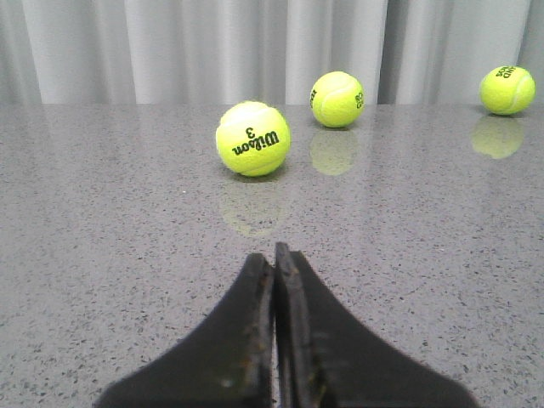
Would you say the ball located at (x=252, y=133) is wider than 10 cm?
No.
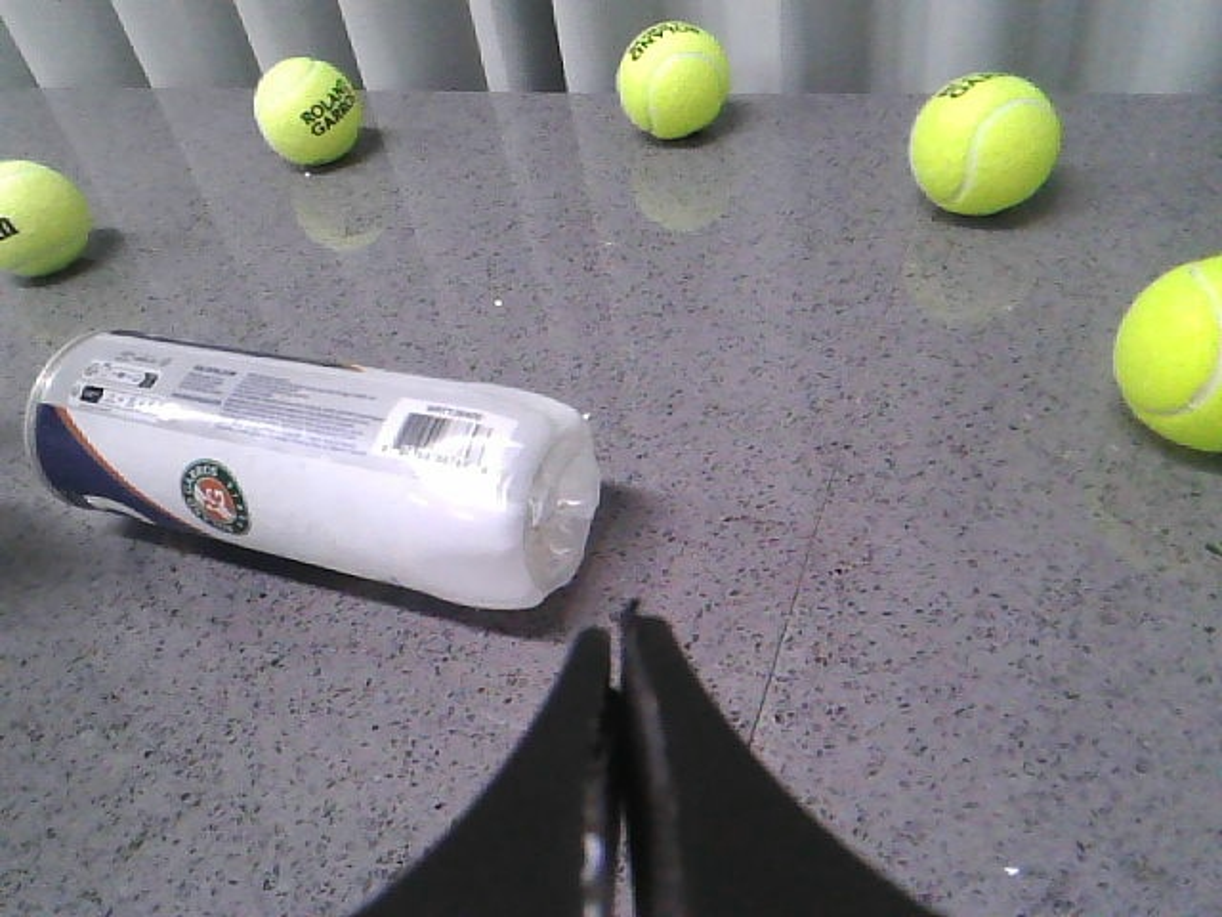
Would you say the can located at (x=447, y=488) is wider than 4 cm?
Yes.
